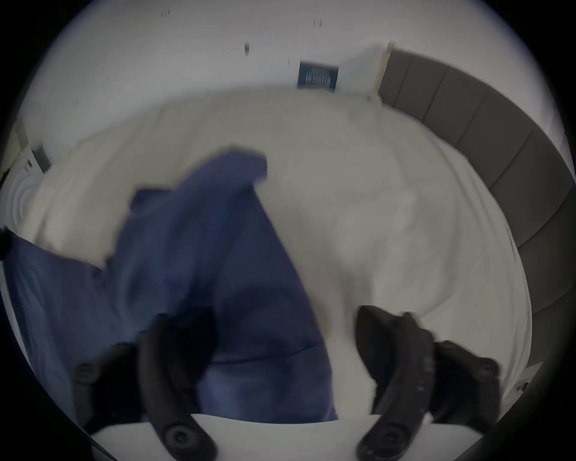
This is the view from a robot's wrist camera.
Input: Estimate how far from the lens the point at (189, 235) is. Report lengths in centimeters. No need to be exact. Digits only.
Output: 10
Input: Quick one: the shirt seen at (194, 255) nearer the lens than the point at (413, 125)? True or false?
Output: true
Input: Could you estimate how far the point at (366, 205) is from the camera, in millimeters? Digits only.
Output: 166
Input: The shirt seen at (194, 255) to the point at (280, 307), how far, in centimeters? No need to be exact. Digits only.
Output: 6
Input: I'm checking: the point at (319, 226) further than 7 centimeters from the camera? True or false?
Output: true
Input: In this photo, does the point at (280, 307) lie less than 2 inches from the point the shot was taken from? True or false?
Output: false
